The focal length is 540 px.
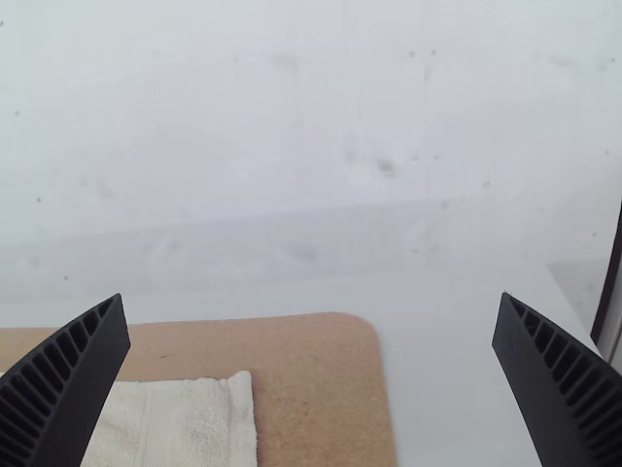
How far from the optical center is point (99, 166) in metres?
0.752

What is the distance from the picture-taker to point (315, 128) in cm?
73.4

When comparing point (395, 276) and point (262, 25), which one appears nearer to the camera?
point (395, 276)

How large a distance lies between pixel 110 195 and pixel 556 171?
2.311ft

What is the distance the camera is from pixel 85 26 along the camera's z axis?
2.080ft

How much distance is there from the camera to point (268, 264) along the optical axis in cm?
84.9

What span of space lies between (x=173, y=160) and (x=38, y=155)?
0.236 metres

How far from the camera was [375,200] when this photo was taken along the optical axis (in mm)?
794

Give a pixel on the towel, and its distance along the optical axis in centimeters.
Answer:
(195, 419), 36.4 centimeters

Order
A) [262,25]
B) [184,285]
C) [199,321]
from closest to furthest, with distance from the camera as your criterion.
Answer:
[199,321] < [262,25] < [184,285]

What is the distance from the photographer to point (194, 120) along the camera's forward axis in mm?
721

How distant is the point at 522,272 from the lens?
1.602ft

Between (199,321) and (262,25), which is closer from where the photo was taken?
(199,321)

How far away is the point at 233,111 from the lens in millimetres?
718

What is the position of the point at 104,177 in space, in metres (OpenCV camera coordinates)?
(-0.328, -0.105, 0.762)

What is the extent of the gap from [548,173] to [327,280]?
47.1cm

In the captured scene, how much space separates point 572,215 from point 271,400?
65.9 centimetres

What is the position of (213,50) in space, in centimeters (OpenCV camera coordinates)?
(-14.1, -26.4, 67.0)
